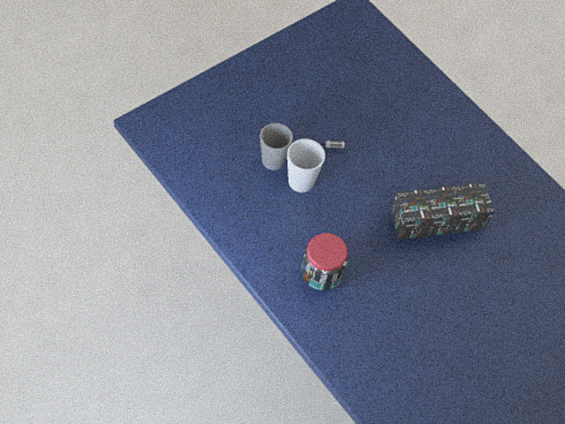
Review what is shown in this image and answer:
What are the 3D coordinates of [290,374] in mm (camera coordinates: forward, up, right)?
(2609, -444, 23)

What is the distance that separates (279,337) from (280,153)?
0.814m

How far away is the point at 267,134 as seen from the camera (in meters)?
2.032

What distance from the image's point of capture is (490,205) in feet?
6.481

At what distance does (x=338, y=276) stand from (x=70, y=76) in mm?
1530

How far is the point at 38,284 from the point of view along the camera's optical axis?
2684 millimetres

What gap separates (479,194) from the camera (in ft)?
6.518

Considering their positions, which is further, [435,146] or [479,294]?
[435,146]

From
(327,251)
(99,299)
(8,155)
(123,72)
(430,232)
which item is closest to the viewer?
(327,251)

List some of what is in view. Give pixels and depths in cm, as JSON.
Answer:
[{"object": "jar", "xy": [324, 261], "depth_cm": 185.1}, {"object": "box", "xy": [441, 210], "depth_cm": 195.9}]

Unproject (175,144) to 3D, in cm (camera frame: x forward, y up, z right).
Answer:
(208.1, 14.8, -23.4)

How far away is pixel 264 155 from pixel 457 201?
41.7 centimetres

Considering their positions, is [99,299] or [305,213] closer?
[305,213]

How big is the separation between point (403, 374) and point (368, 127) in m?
0.587

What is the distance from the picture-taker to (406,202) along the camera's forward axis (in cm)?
196.2

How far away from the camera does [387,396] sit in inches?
71.79

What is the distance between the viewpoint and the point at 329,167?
82.00 inches

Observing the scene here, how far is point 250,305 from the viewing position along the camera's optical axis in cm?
270.5
